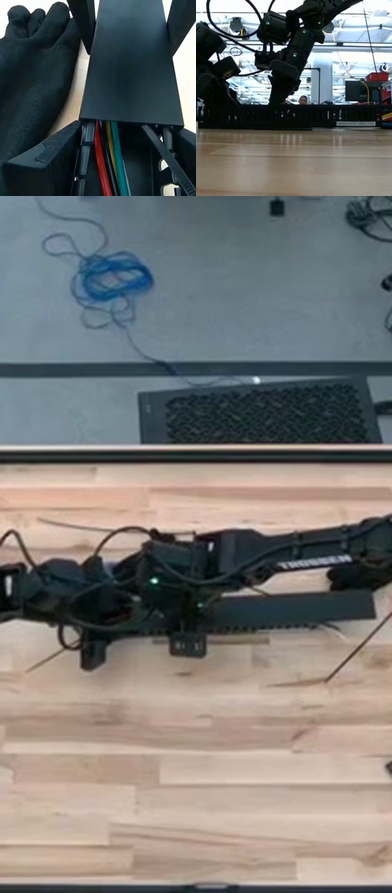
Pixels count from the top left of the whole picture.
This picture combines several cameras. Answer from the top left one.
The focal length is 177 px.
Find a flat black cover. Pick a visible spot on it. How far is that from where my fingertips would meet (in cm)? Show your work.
Where the fingertips would meet: pixel (125, 130), depth ≈ 11.0 cm
Flat black cover: pixel (130, 60), depth ≈ 10.6 cm
Forward = object depth - fingertip depth = 10.6 - 11.0 = -0.4 cm
Right of the fingertips ≈ 0.3 cm
Down from the fingertips ≈ -4.3 cm
Total distance = √(forward² + right² + down²) = √((-0.4)² + 0.3² + (-4.3)²) = 4.3 cm
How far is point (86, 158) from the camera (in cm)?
8.1
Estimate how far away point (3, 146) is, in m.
0.113
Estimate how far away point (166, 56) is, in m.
0.111
